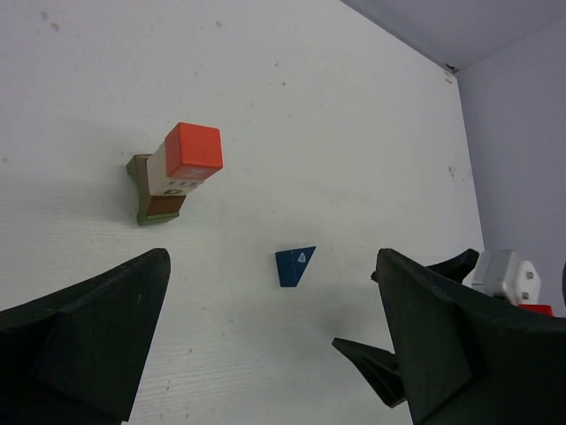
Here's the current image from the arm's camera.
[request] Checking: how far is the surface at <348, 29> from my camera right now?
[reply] I'd estimate 59.1 cm.
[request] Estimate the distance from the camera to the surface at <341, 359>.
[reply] The depth is 44.0 cm.
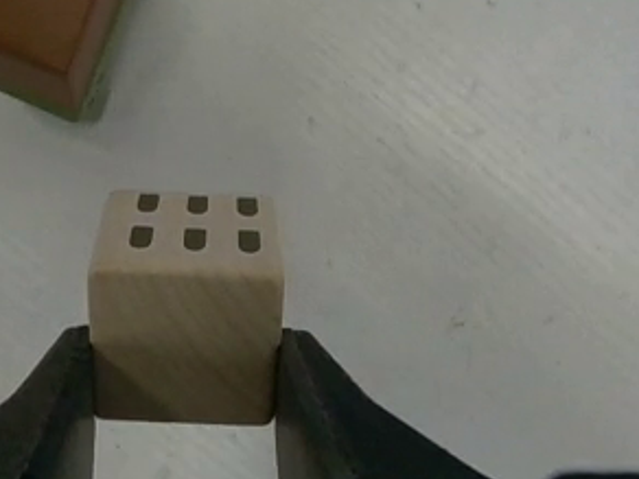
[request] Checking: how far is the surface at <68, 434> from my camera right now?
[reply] I'd estimate 10.3 cm.
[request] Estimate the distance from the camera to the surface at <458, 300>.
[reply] The depth is 27.1 cm.
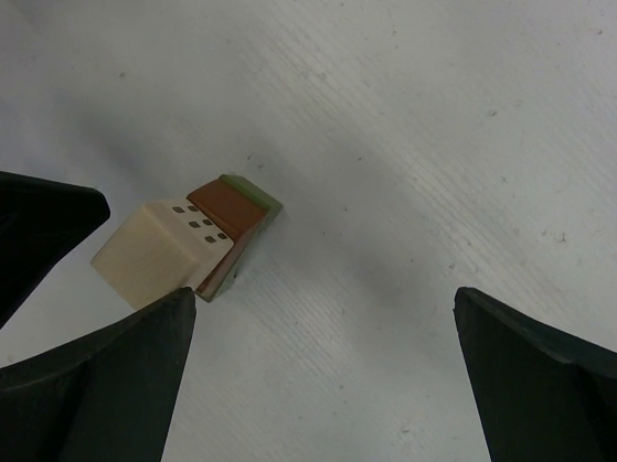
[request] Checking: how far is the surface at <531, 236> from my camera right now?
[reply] I'd estimate 21.9 cm.
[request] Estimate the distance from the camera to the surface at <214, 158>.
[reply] The depth is 24.5 cm.
